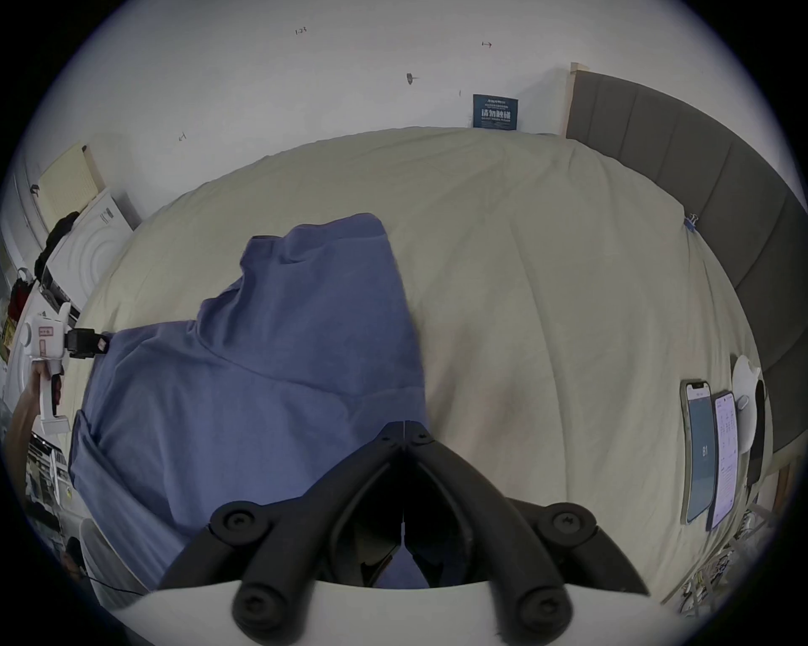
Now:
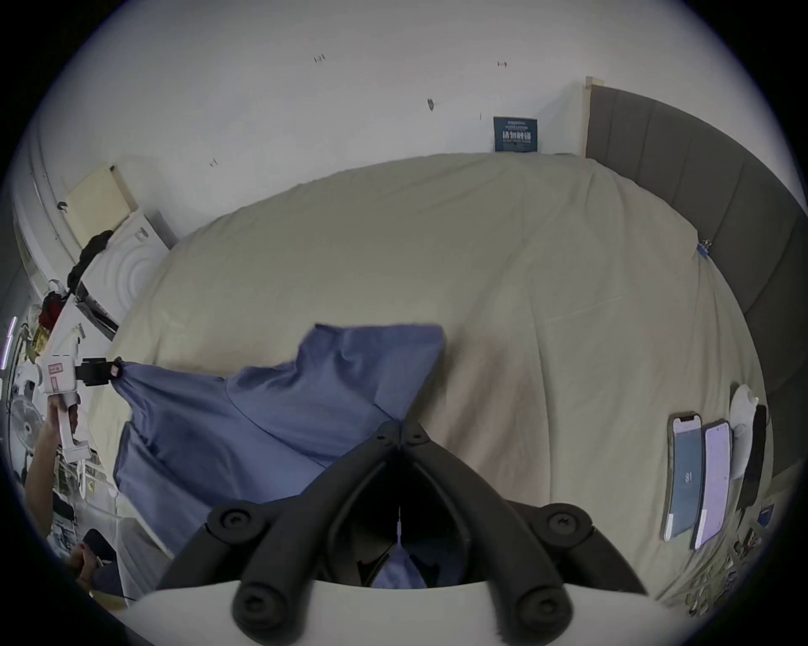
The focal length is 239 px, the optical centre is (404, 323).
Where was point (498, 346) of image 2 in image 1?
[485, 292]
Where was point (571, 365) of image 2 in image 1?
[573, 316]
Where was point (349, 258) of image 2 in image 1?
[310, 211]
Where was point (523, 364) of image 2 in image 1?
[517, 312]
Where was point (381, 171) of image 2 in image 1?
[352, 139]
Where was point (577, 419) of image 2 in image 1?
[588, 379]
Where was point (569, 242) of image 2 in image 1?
[554, 199]
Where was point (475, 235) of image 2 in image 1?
[451, 186]
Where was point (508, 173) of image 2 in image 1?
[486, 141]
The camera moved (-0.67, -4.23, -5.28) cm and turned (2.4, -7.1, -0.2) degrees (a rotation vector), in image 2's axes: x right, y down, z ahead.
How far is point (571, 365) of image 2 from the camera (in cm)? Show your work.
Same point in image 1: (573, 316)
Lens distortion: too large to triangulate
Depth ~ 20.8 cm
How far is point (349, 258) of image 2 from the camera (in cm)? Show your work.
Same point in image 1: (310, 211)
Lens distortion: too large to triangulate
Depth ~ 37.7 cm
